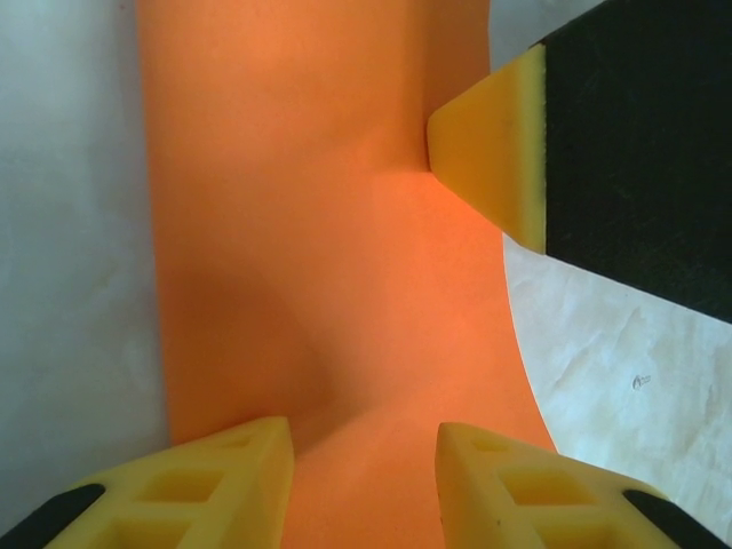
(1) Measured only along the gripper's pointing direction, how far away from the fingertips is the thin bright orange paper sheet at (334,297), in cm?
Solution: Close to 1.8 centimetres.
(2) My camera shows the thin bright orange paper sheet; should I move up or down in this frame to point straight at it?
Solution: The answer is up.
